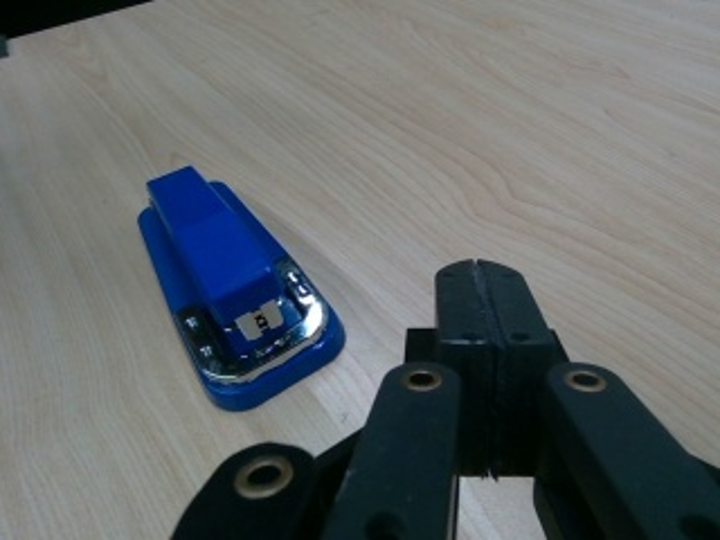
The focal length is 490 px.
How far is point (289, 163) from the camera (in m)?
0.290
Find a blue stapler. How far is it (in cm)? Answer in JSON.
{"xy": [259, 329], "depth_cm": 17.5}
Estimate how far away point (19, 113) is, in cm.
34.1
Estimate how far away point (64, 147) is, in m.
0.310
